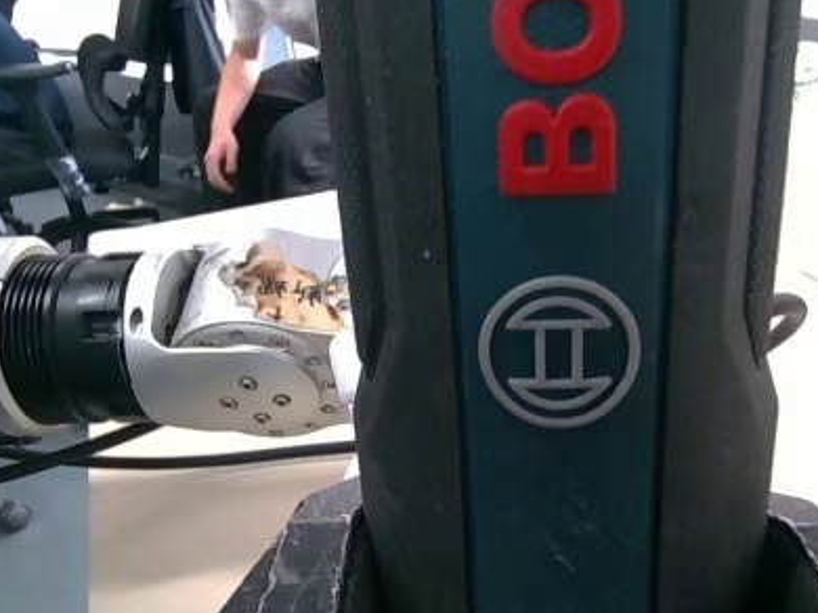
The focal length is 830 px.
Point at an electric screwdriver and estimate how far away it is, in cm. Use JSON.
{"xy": [563, 85], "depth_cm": 5.6}
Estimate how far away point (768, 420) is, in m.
0.067
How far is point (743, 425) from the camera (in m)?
0.064
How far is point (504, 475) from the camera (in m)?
0.063
